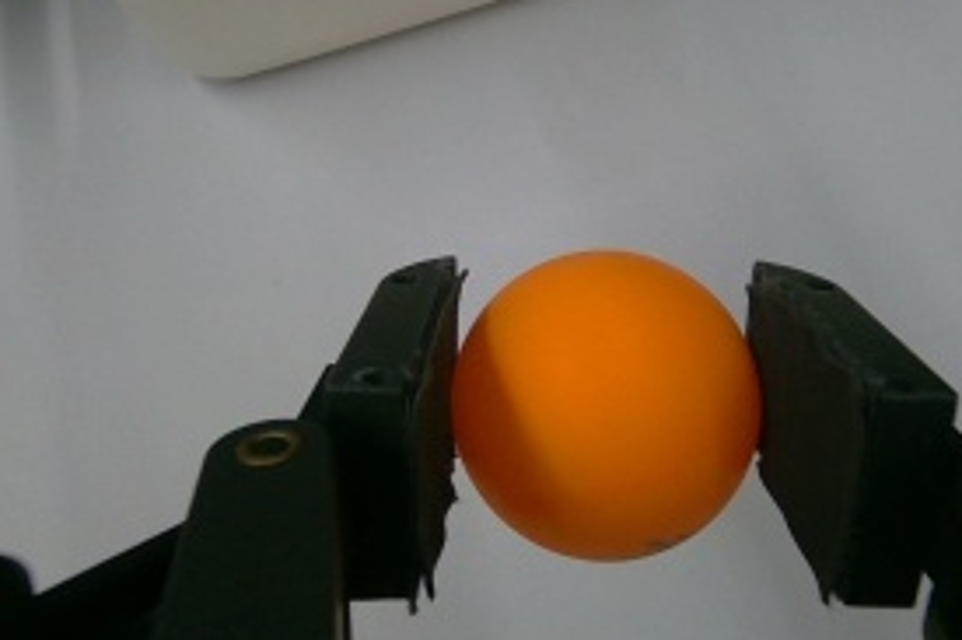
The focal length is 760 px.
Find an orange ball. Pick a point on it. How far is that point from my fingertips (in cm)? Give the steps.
Where the fingertips would meet: at (587, 306), depth ~ 11.2 cm
Orange ball: at (606, 386), depth ~ 7.8 cm
Forward = object depth - fingertip depth = 7.8 - 11.2 = -3.4 cm
Right of the fingertips ~ -0.1 cm
Down from the fingertips ~ 0.6 cm
Total distance = sqrt(forward**2 + right**2 + down**2) = sqrt((-3.4)**2 + (-0.1)**2 + 0.6**2) = 3.5 cm
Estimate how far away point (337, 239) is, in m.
0.296
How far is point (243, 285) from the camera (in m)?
0.290
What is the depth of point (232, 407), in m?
0.270
